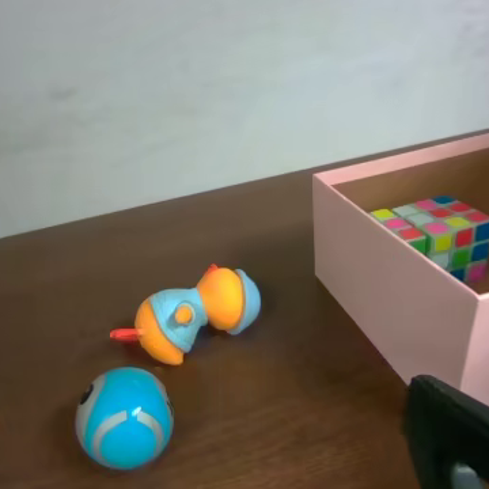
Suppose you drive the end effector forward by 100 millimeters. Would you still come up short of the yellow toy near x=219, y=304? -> yes
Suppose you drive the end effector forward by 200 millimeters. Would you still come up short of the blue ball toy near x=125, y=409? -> no
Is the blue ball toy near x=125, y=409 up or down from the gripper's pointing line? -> In the gripper frame, the vertical direction toward the blue ball toy near x=125, y=409 is down.
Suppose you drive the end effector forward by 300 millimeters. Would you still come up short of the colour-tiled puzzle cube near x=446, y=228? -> no
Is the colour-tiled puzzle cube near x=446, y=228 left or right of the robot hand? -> Confirmed: right.
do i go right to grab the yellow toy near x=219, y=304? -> yes
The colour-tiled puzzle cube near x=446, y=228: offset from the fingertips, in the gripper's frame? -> The gripper should go 197 millimeters right, 69 millimeters down and 248 millimeters forward.
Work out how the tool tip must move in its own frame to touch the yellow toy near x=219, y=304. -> Using the gripper's own axes, the move from the fingertips to the yellow toy near x=219, y=304 is 17 millimeters right, 122 millimeters down and 220 millimeters forward.
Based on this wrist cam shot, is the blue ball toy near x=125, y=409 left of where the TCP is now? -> yes
